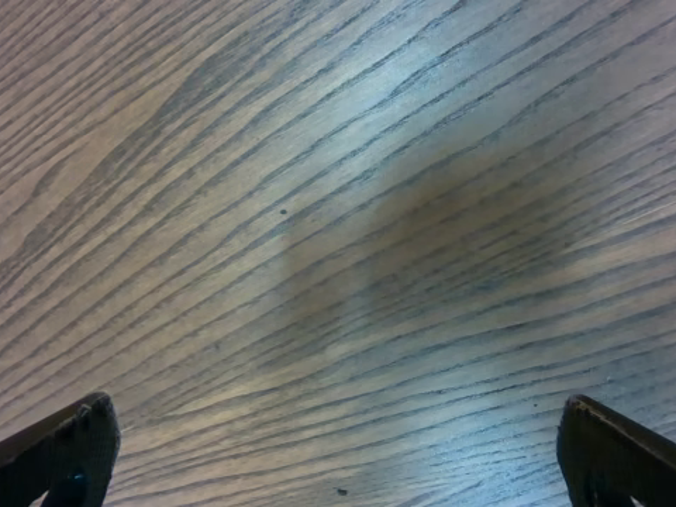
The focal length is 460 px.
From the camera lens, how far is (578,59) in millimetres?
141

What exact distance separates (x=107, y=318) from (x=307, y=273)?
0.318ft

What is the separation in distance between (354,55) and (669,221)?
0.382ft

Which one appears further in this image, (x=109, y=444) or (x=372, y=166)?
(x=372, y=166)

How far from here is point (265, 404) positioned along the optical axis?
0.636 ft

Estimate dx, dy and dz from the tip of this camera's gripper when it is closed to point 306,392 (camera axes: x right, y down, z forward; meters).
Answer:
(-0.012, 0.023, 0.093)

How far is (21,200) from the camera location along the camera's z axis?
0.20 metres

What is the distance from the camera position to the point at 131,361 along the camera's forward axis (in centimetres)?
20.5

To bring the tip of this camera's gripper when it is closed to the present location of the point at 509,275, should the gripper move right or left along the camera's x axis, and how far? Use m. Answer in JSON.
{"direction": "right", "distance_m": 0.061}

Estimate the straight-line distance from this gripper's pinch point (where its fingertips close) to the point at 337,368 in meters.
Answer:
0.09

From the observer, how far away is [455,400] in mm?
175

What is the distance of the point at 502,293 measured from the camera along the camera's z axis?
0.16 m

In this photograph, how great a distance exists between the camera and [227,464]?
206 millimetres

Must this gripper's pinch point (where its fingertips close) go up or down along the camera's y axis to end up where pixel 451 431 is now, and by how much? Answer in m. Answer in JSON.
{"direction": "down", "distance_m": 0.035}

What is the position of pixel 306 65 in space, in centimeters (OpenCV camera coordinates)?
(-1.1, -6.6, 16.0)

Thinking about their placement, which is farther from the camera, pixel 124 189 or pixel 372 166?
pixel 124 189

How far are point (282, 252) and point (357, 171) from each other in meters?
0.04

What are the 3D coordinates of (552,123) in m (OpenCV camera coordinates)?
(0.069, -0.042, 0.147)

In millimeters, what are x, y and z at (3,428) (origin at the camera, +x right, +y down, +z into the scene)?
(-172, 90, 232)

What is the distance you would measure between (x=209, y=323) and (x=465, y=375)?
0.10m

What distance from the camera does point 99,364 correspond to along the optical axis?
20.9 cm

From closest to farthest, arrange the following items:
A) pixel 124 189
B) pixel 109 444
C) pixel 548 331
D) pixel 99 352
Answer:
pixel 109 444
pixel 548 331
pixel 124 189
pixel 99 352

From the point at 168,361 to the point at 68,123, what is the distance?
10.8 cm

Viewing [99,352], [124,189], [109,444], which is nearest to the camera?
[109,444]

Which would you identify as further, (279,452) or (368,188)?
(279,452)

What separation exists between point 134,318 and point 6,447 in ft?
0.45

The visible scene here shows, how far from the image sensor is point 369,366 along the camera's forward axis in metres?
0.18
